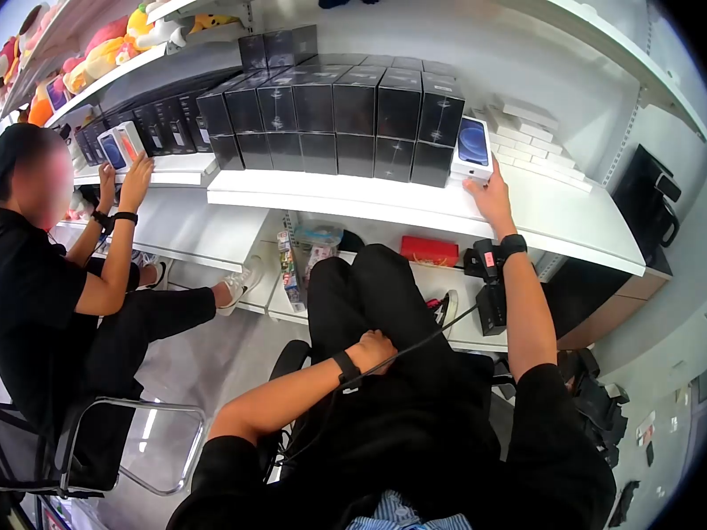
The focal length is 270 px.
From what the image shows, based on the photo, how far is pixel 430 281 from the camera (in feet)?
3.98

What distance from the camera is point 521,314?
320mm

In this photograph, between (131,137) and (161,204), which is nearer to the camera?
(131,137)

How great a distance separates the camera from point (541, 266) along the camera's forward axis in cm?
114.7

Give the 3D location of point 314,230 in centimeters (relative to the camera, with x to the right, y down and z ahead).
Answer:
(-17.4, -15.4, 120.9)

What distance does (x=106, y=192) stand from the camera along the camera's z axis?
1.883 ft

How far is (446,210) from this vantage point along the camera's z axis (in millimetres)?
497

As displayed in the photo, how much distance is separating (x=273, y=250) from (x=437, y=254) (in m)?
0.74

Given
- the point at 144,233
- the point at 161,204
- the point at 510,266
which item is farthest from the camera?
the point at 161,204

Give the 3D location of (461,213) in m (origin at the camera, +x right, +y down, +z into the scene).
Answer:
(0.212, -0.098, 0.493)

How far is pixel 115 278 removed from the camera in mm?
479

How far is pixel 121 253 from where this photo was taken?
19.91 inches

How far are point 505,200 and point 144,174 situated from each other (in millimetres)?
881

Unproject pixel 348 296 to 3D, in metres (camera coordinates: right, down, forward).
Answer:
(-0.012, 0.073, 0.621)

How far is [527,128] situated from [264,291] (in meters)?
1.11

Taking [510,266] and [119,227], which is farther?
[119,227]

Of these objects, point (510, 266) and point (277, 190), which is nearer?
point (510, 266)

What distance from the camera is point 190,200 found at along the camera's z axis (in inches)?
38.84

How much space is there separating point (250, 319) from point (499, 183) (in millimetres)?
1094

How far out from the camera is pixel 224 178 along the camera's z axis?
558 mm

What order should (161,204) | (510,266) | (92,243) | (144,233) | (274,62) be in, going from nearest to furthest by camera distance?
(510,266), (274,62), (92,243), (144,233), (161,204)

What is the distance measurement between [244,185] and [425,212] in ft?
1.25

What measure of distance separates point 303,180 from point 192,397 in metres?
1.04
